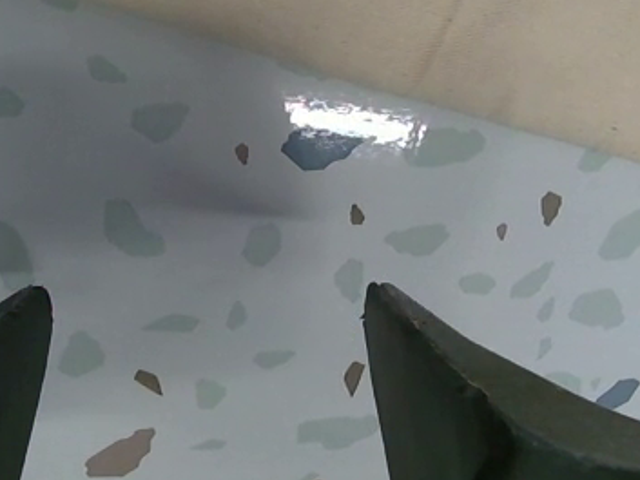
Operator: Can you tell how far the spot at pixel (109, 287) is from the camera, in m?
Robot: 0.164 m
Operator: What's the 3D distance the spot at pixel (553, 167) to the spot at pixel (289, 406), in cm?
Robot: 9.6 cm
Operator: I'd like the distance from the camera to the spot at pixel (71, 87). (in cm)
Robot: 13.6 cm
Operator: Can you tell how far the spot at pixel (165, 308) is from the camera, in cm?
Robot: 17.3 cm
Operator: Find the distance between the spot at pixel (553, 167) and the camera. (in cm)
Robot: 18.5 cm
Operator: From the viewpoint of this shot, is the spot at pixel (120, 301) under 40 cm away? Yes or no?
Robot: Yes
